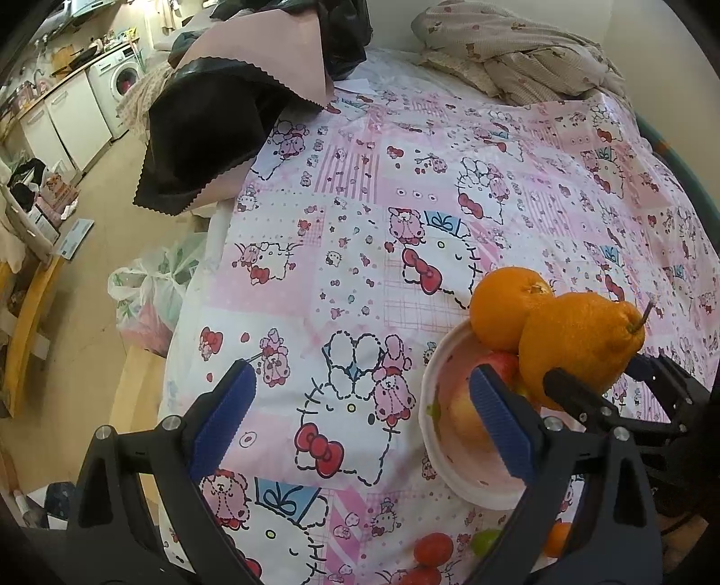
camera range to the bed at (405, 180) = 37 cm
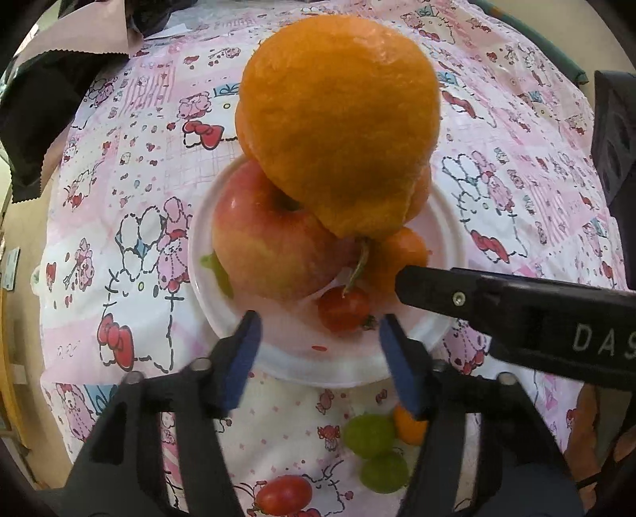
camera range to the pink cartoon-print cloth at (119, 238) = 16 cm
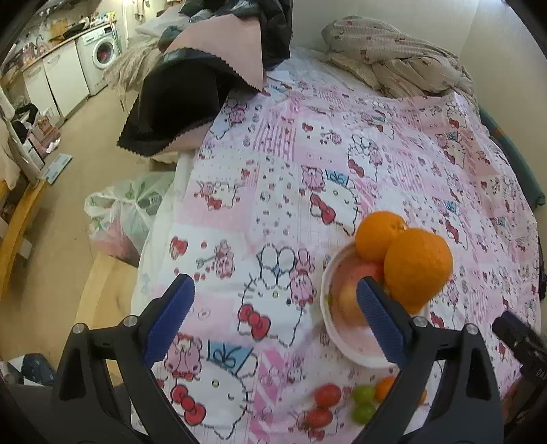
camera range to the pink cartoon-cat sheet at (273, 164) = 36 cm
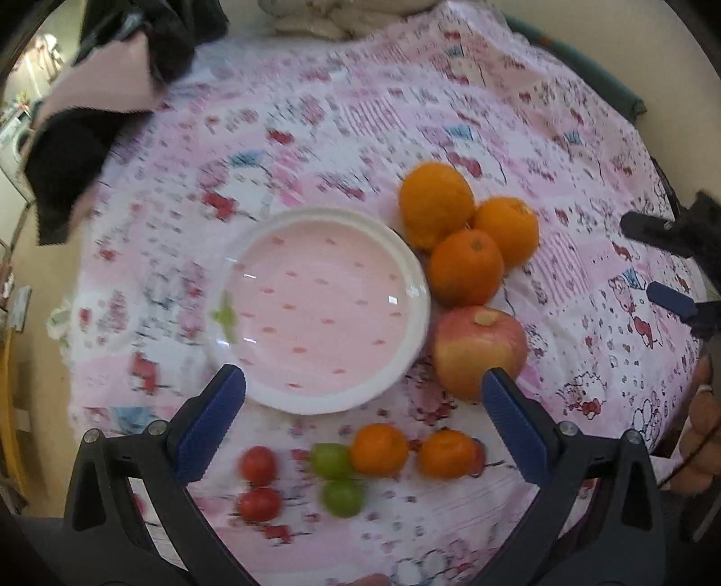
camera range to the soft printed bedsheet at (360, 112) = 40 cm
